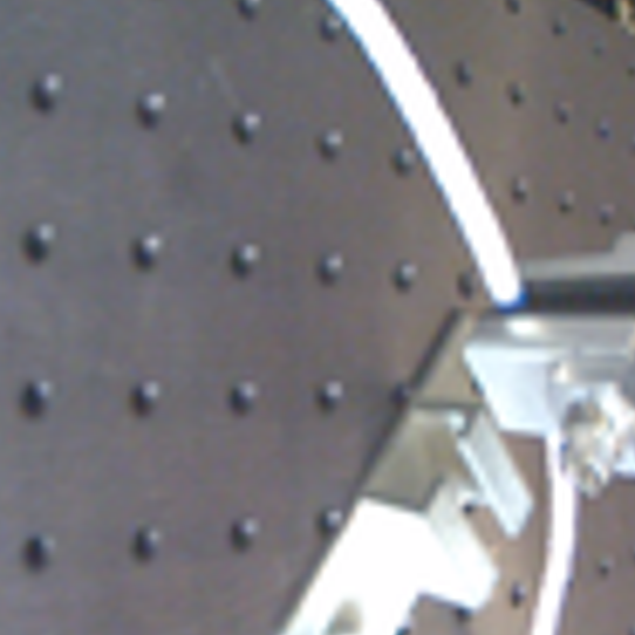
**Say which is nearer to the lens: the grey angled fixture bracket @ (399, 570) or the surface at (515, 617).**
That's the grey angled fixture bracket @ (399, 570).

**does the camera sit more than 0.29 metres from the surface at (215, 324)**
No

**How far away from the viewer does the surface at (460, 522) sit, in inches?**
It's about 6.6 inches away.

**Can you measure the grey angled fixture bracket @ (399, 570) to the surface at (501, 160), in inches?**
Somewhere around 4.0 inches.

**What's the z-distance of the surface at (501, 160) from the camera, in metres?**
Roughly 0.222 metres from the viewpoint.

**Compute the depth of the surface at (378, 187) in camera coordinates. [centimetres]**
Close to 19.5 centimetres.

